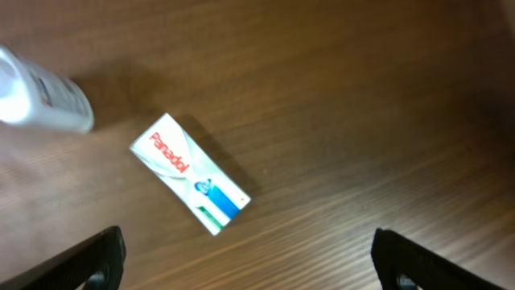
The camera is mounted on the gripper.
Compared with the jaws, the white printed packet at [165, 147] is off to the left.
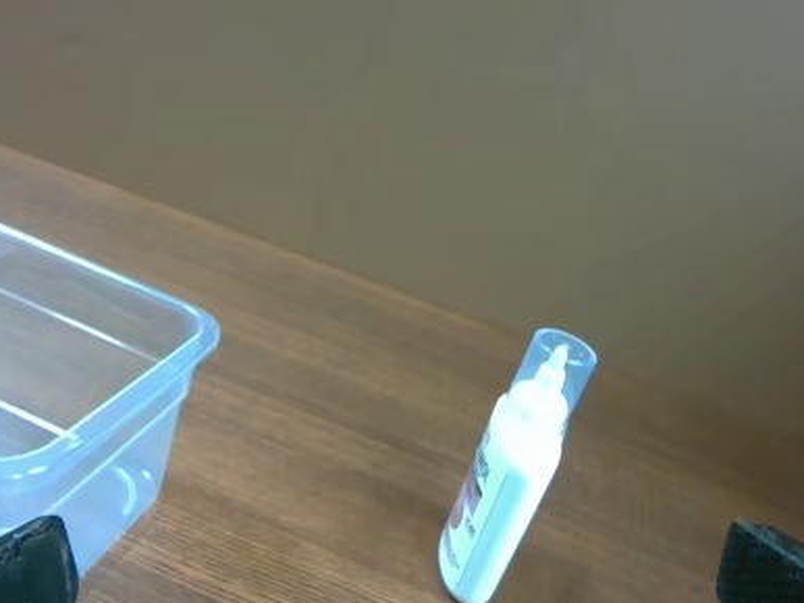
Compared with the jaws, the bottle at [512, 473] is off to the right.
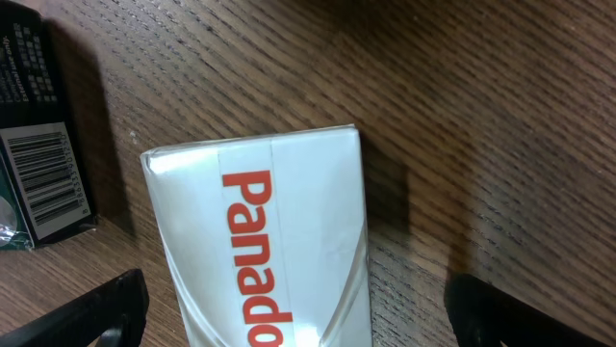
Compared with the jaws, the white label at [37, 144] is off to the left.
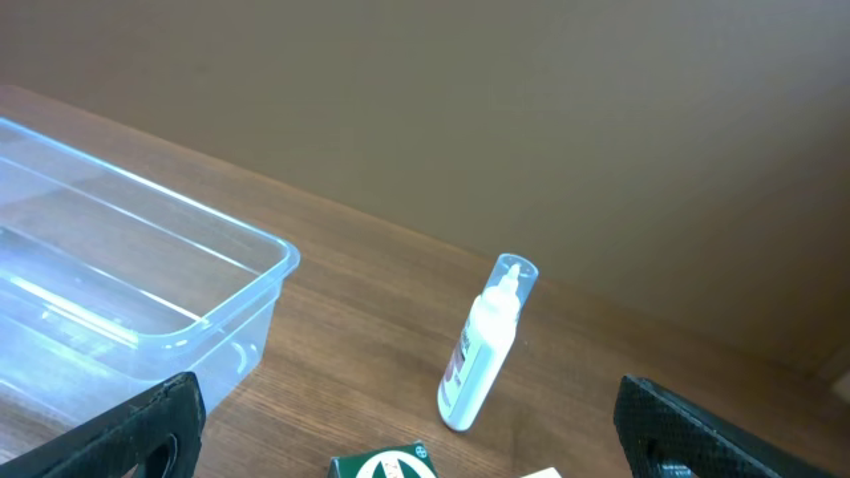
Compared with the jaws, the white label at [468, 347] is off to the right.
